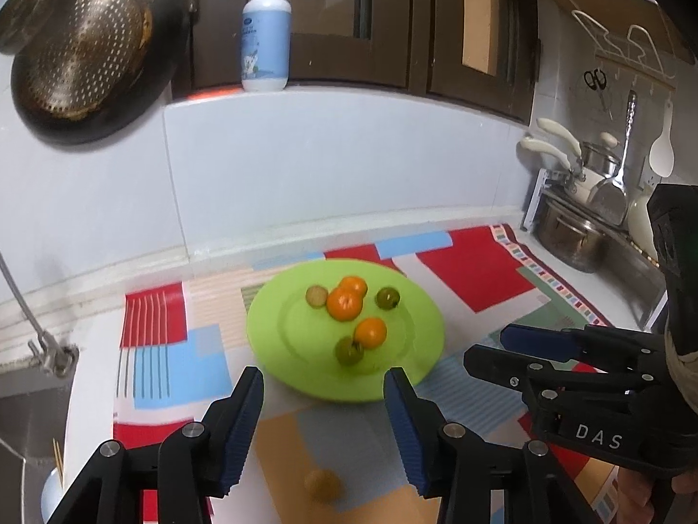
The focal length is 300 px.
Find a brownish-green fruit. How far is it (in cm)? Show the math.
Position in the image: (349, 353)
Edges: (338, 341), (358, 362)
Apparent span = sqrt((358 - 338)**2 + (362 - 341)**2) = 29 px
Real span ~ 2.8 cm
Depth = focal length * real span / apparent span = 300 * 2.8 / 29 = 29.0 cm
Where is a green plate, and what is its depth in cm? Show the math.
Position in the image: (293, 337)
Edges: (247, 330), (443, 330)
Apparent span = 443 - 247 = 196 px
Real span ~ 21.2 cm
Depth = focal length * real span / apparent span = 300 * 21.2 / 196 = 32.4 cm
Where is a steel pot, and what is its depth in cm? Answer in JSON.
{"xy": [569, 235], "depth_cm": 45.3}
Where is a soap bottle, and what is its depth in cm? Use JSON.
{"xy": [263, 54], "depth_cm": 25.1}
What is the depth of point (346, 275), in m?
0.392
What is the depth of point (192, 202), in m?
0.329
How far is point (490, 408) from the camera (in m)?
0.249
